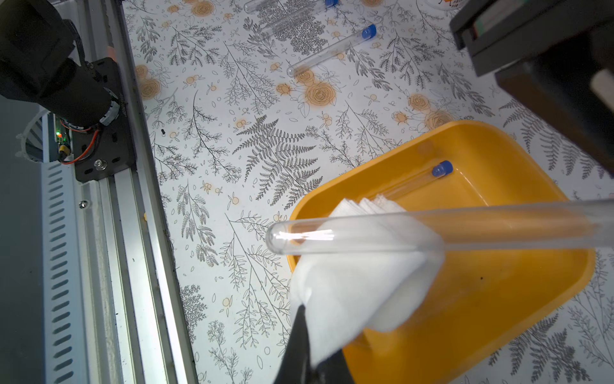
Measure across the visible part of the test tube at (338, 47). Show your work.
Actual size ~ 15.7 cm
Opposite edges: (287, 74), (376, 28)
Apparent size = sqrt((376 - 287)**2 + (74 - 28)**2) = 100 px
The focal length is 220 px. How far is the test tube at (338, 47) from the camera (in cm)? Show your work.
Depth = focal length * actual size / apparent size = 220 * 15.7 / 100 = 34.5 cm
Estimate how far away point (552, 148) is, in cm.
28.1
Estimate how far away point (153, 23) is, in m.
0.379
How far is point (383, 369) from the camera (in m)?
0.186
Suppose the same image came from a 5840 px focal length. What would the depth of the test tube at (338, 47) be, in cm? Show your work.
Depth = focal length * actual size / apparent size = 5840 * 15.7 / 100 = 916.9 cm
